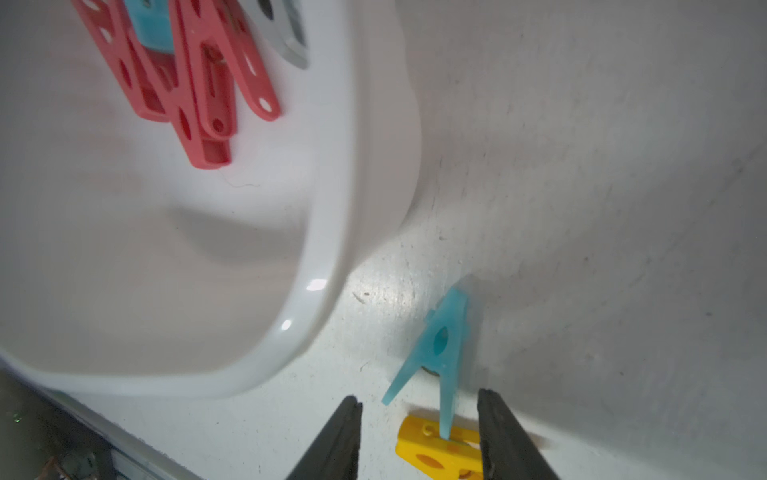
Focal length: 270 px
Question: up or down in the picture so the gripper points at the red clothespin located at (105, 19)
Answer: Move the hand up.

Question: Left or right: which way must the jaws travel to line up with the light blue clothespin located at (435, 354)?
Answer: Hmm, right.

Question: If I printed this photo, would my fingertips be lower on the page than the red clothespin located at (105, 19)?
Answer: Yes.

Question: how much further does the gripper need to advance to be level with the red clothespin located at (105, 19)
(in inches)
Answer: Around 2.5 inches to go.

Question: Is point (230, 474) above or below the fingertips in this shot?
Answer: Point (230, 474) appears below the fingertips in the shot.

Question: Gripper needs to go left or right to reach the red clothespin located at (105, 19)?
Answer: Left, that's it.

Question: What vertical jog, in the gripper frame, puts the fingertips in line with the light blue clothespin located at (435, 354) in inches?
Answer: 0.6 inches up in the wrist view.

